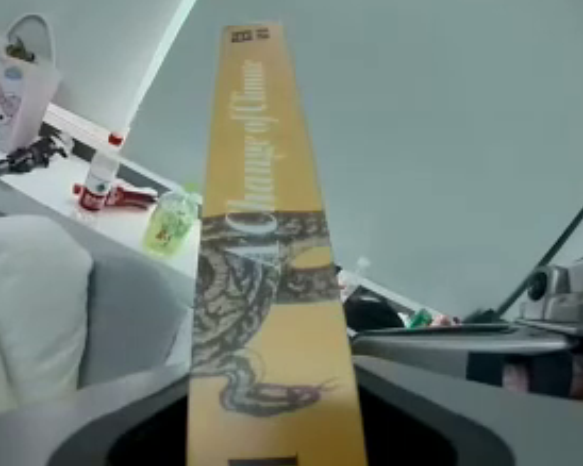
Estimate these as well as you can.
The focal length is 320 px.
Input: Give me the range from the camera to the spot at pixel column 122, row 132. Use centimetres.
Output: 80.9 cm
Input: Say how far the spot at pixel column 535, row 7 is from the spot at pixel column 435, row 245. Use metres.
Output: 0.892 m
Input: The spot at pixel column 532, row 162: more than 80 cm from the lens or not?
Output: yes
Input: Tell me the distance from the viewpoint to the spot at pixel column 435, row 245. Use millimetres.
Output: 1131 mm
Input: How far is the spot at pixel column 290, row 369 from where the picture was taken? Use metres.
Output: 0.075 m
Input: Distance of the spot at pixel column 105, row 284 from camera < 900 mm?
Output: yes
